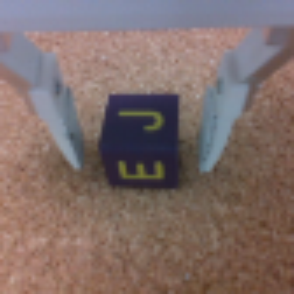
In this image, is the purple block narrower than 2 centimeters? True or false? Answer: False.
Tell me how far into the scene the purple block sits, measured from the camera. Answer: 17.0 centimeters.
